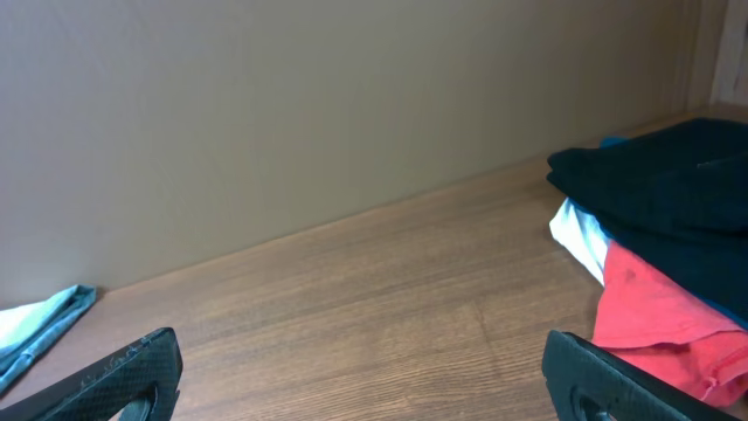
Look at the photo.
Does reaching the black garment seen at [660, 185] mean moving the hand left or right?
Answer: I'm going with right.
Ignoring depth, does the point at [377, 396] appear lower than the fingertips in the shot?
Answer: Yes.
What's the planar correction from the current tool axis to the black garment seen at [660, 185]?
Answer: Go 30.2 cm right and 7.0 cm down.
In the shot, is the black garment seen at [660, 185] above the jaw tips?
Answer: Yes.
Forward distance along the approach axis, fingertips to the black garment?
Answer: 29.9 cm forward.
